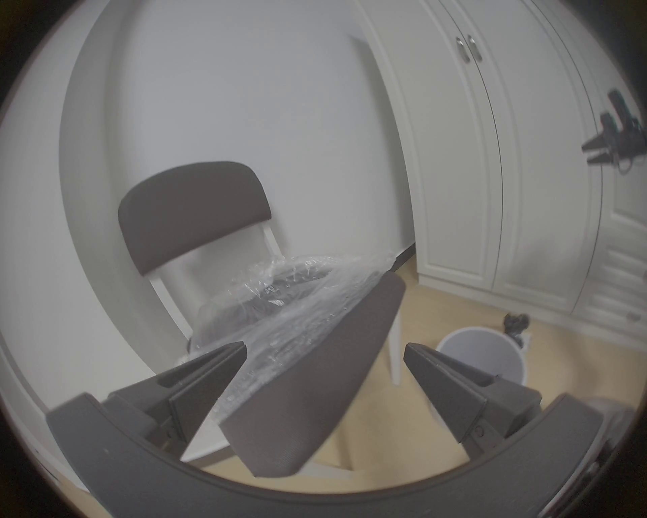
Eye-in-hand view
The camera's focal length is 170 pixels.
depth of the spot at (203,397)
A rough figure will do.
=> ~52 millimetres.
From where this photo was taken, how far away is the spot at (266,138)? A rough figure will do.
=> ~535 millimetres.
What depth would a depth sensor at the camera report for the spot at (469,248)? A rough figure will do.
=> ~606 millimetres.
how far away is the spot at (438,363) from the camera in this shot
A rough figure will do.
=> ~62 millimetres.
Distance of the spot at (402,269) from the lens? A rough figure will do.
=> ~1142 millimetres.
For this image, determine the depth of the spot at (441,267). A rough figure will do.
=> ~762 millimetres.
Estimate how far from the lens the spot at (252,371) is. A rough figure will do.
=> ~169 millimetres.
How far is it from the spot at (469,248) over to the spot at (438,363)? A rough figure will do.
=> ~796 millimetres.
